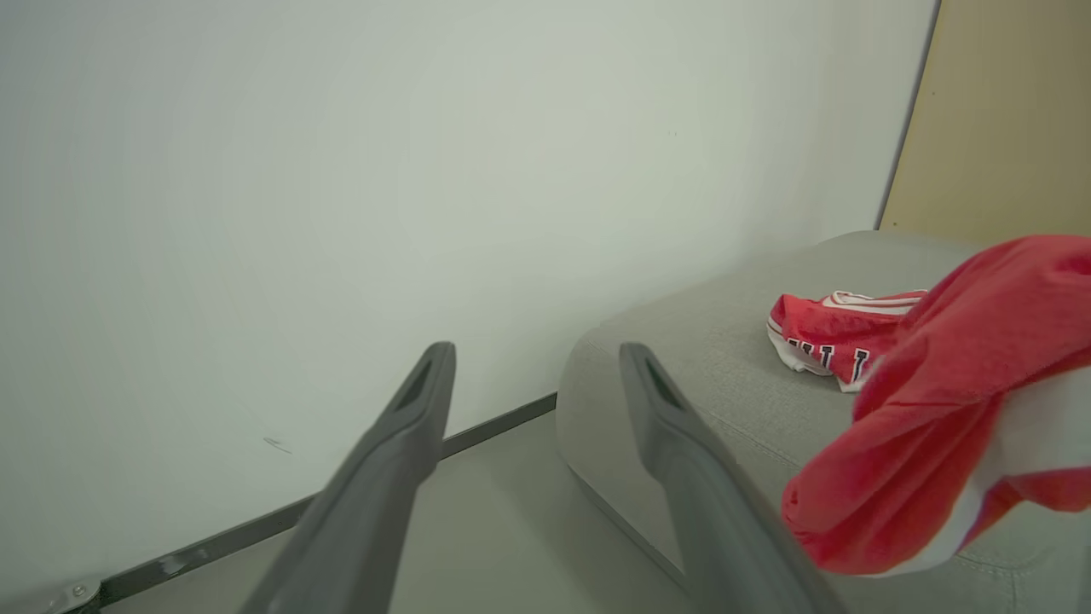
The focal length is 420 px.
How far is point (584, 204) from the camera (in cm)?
88.1
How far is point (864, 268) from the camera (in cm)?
79.4
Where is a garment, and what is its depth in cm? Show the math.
Location: (831, 333)
Endpoints: (846, 291), (847, 391)
Apparent size = sqrt((847 - 846)^2 + (391 - 291)^2) = 100 px
True size ≈ 11.6 cm
Distance = focal length * true size / apparent size = 420 * 11.6 / 100 = 48.7 cm
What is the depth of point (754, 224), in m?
1.27
